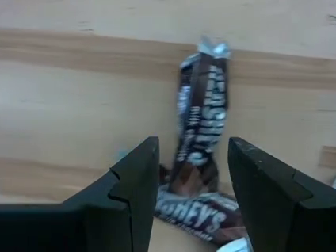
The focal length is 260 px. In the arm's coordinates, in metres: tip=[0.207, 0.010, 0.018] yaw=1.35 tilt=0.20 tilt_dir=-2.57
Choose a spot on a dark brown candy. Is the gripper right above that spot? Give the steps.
Dark brown candy: pixel (197, 128)
Going straight down, the gripper lands at: (201, 140)
Offset right in the picture ≈ -0.002 m
Offset up in the picture ≈ 0.006 m
Picture right, in the arm's axes = (cos(yaw), sin(yaw)) = (cos(1.35), sin(1.35)) = (0.219, 0.976)
Picture up, in the arm's axes = (-sin(yaw), cos(yaw)) = (-0.976, 0.219)
Move = offset right × picture right + offset up × picture up = -0.002 × (0.219, 0.976) + 0.006 × (-0.976, 0.219) = (-0.006, -0.001) m
New position = tip + move = (0.207, 0.010) + (-0.006, -0.001) = (0.201, 0.009) m
Length of the move = √((-0.006)² + (-0.001)²) = 0.006 m
Lined up (within 0.02 m)? 0.006 < 0.02, so yes
